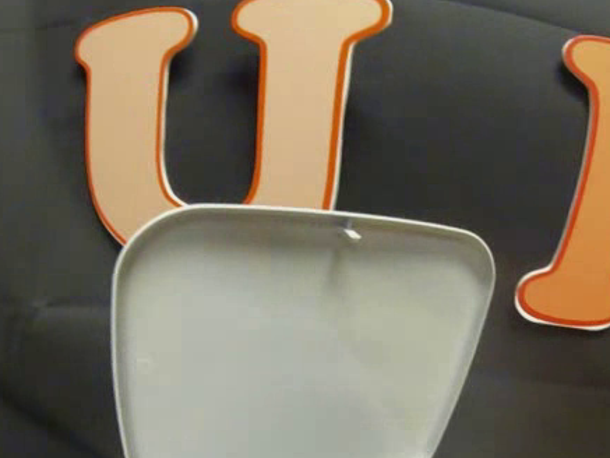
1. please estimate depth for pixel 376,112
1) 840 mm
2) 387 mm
2
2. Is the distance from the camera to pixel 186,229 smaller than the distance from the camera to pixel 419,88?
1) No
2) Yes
2
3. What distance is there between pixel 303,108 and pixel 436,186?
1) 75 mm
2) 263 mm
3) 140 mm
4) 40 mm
3
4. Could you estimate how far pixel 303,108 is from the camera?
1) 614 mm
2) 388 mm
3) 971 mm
2
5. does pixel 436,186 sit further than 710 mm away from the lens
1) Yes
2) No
2
